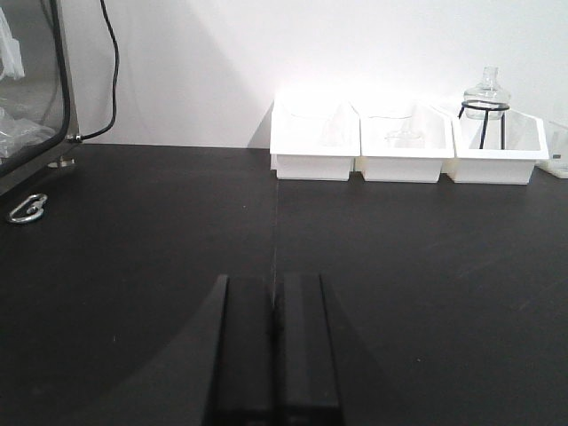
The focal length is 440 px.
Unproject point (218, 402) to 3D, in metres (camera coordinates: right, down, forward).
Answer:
(-0.009, 0.035, 0.074)

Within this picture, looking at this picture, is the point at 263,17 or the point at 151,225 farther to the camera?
the point at 263,17

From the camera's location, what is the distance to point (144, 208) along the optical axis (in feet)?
2.099

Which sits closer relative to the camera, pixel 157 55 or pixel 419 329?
pixel 419 329

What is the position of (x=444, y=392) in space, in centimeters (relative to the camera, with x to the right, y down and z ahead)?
(12.8, 15.0, 33.3)

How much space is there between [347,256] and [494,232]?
22.1 centimetres

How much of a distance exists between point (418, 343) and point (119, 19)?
0.794 meters

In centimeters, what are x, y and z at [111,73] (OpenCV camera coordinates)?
(-32.9, -24.5, 90.1)

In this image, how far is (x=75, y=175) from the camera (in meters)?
0.767

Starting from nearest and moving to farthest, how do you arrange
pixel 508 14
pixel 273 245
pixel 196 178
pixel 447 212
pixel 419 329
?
pixel 419 329
pixel 273 245
pixel 447 212
pixel 196 178
pixel 508 14

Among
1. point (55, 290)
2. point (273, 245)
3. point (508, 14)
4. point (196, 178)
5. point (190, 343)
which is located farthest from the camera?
point (508, 14)

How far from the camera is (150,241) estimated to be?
1.786 ft

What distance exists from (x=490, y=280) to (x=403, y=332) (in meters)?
0.148

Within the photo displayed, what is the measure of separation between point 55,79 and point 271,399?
811 mm

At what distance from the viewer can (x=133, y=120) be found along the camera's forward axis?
3.086ft

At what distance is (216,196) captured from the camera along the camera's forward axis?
2.259 feet

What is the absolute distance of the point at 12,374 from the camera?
0.337 metres

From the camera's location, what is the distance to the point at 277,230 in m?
0.585

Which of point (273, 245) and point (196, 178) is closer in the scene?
point (273, 245)

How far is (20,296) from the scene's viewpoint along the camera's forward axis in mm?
429

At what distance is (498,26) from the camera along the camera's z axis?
86.7 centimetres

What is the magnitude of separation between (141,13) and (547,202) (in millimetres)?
792

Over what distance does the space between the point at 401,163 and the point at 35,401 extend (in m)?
0.617
